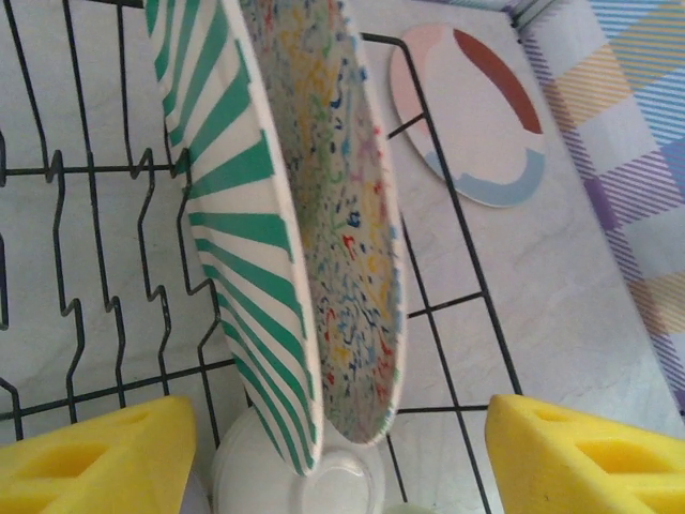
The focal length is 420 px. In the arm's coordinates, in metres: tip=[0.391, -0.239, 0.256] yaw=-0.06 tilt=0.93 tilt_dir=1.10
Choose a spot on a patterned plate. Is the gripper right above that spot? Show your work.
Patterned plate: pixel (305, 42)
Spot straight below the gripper: (303, 418)
Offset right in the picture: about -0.003 m
Offset up in the picture: about 0.131 m
Picture right, in the arm's axes = (cos(yaw), sin(yaw)) = (cos(-0.06), sin(-0.06)) = (0.998, -0.060)
Picture up, in the arm's axes = (-sin(yaw), cos(yaw)) = (0.060, 0.998)
Move = offset right * picture right + offset up * picture up = -0.003 * (0.998, -0.060) + 0.131 * (0.060, 0.998) = (0.005, 0.131) m
New position = tip + move = (0.391, -0.239) + (0.005, 0.131) = (0.396, -0.108) m
Length of the move = sqrt(0.005^2 + 0.131^2) = 0.131 m
Lined up (within 0.02 m)? 0.131 >= 0.02, so no
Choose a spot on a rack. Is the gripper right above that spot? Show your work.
Rack: pixel (146, 170)
Spot straight below the gripper: (303, 418)
Offset right in the picture: about -0.045 m
Offset up in the picture: about 0.173 m
Picture right, in the arm's axes = (cos(yaw), sin(yaw)) = (cos(-0.06), sin(-0.06)) = (0.998, -0.060)
Picture up, in the arm's axes = (-sin(yaw), cos(yaw)) = (0.060, 0.998)
Move = offset right * picture right + offset up * picture up = -0.045 * (0.998, -0.060) + 0.173 * (0.060, 0.998) = (-0.035, 0.175) m
New position = tip + move = (0.391, -0.239) + (-0.035, 0.175) = (0.356, -0.064) m
Length of the move = sqrt((-0.035)^2 + 0.175^2) = 0.178 m
Lined up (within 0.02 m)? 0.178 >= 0.02, so no
